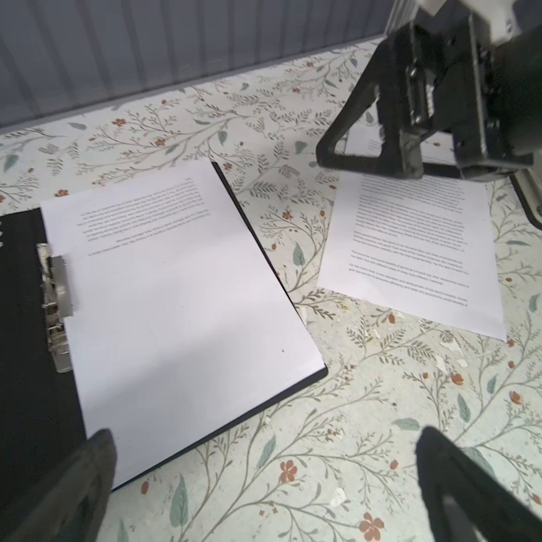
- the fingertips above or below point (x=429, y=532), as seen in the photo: above
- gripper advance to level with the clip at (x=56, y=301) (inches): 8
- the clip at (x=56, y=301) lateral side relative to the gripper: left
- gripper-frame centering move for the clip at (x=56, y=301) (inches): left by 8, down by 3
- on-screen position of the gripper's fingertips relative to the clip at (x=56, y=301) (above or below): below
